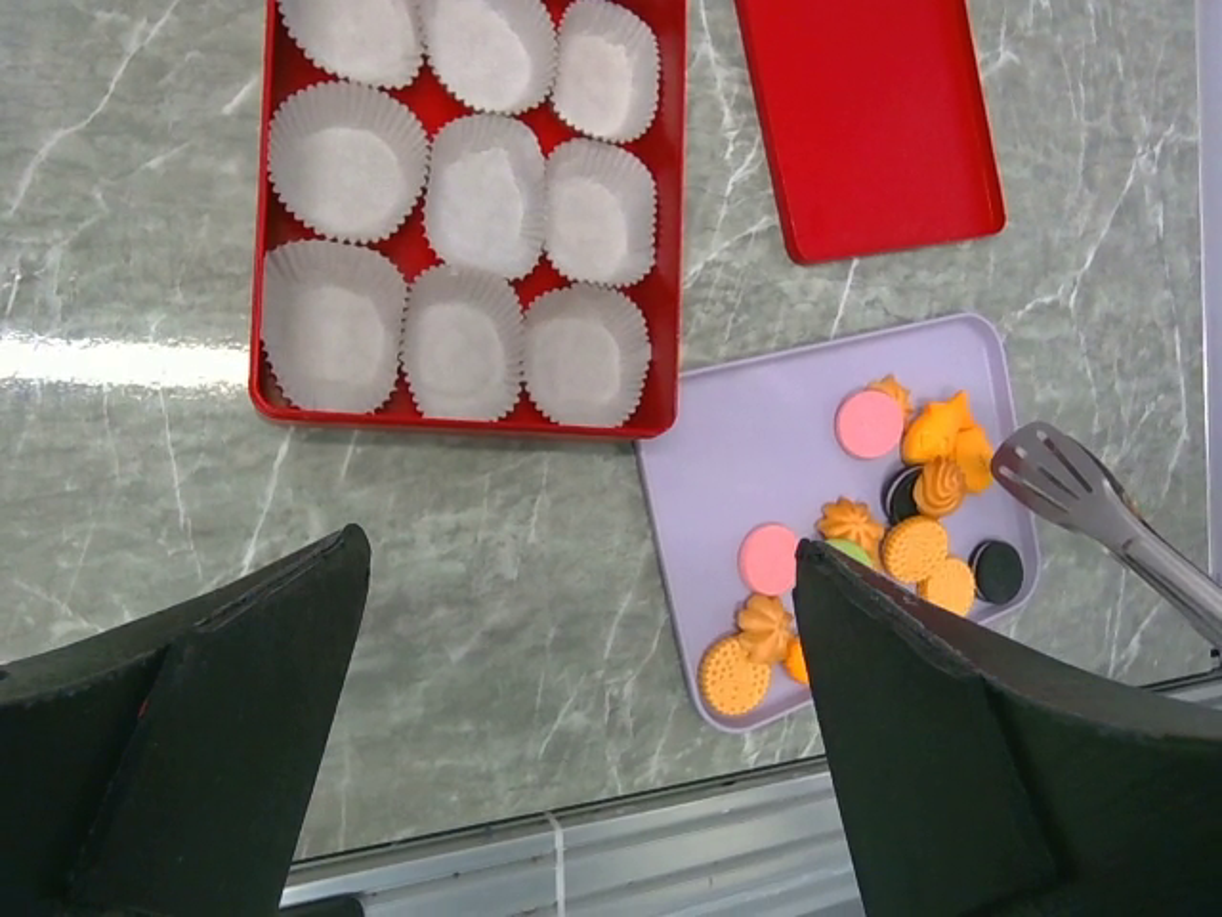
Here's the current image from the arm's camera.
Would rotating the camera to the left push the red box located at (287, 67) further from the centre of view?

no

A hand reaching in from which edge of the photo is more likely to knock the small orange cookie located at (919, 543), right or left?

right

